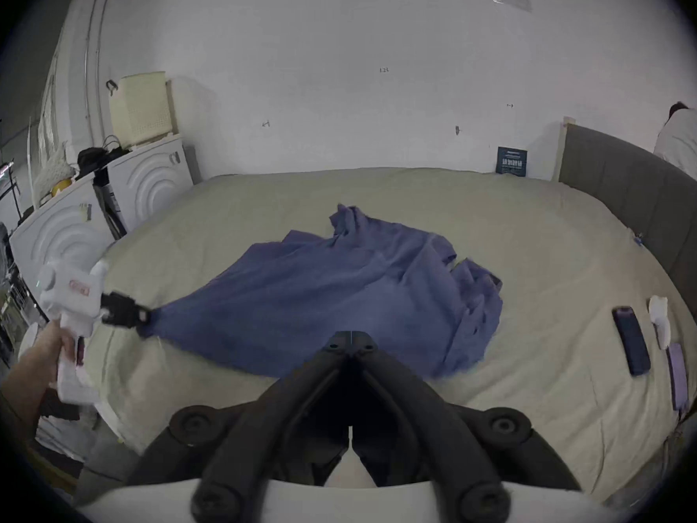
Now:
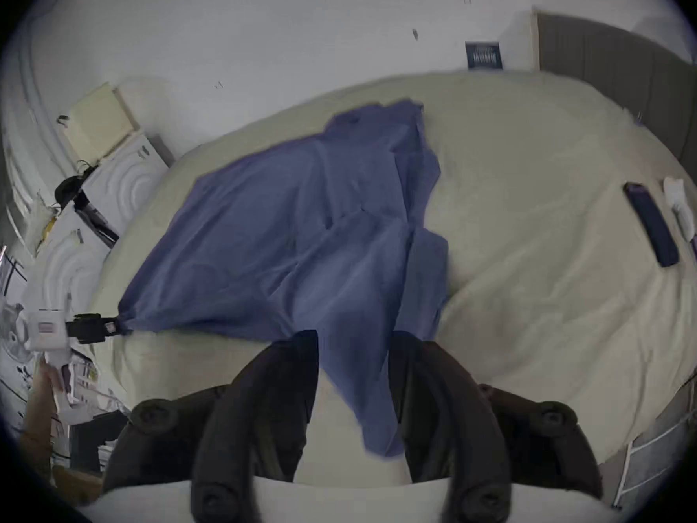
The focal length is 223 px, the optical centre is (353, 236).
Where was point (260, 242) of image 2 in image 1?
[307, 323]
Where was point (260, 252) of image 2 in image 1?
[308, 333]
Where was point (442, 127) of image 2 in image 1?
[473, 245]
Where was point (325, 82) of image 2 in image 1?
[365, 156]
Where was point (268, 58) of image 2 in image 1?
[320, 116]
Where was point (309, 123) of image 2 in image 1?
[350, 201]
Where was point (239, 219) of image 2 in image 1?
[285, 290]
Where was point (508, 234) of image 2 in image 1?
[513, 356]
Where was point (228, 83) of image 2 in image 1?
[276, 125]
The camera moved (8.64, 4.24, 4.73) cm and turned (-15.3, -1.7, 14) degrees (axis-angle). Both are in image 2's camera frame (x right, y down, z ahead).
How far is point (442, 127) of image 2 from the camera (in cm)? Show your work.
In image 1: (473, 245)
Lens distortion: too large to triangulate
Estimated depth ≈ 35.0 cm
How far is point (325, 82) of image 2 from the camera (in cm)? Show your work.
In image 1: (365, 156)
Lens distortion: too large to triangulate
Estimated depth ≈ 85.2 cm
